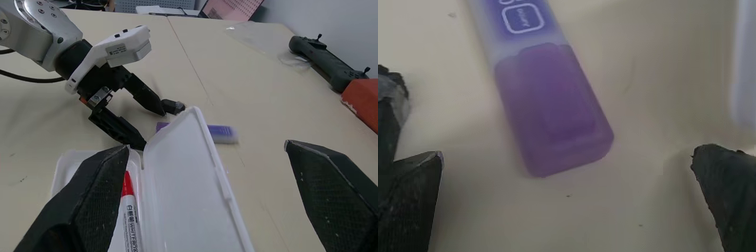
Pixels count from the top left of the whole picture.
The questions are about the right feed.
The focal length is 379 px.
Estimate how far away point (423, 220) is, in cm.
8.9
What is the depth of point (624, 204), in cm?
11.3
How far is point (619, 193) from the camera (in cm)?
11.4
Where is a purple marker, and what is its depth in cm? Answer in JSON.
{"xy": [527, 39], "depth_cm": 11.8}
